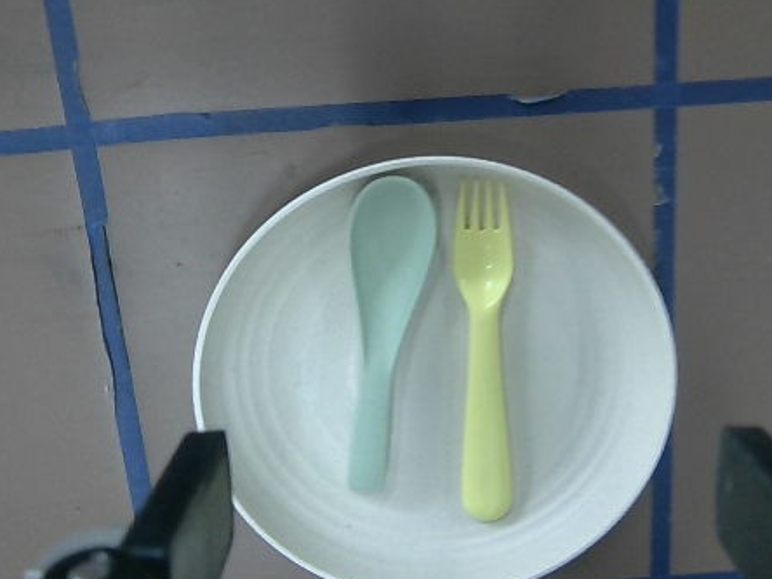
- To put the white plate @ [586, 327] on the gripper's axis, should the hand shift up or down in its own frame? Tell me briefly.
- You'd move down.
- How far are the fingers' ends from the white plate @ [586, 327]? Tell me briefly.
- Close to 21.3 cm.
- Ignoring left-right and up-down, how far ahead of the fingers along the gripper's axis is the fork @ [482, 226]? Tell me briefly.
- Estimated 18.9 cm.
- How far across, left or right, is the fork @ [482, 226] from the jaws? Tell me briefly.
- 1.3 cm right, roughly.
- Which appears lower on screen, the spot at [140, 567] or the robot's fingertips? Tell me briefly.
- The spot at [140, 567] is lower in the photo.
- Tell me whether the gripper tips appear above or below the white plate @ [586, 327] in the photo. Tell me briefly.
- In the photo, the gripper tips are below the white plate @ [586, 327].
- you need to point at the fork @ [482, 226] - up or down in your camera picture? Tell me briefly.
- Go up.
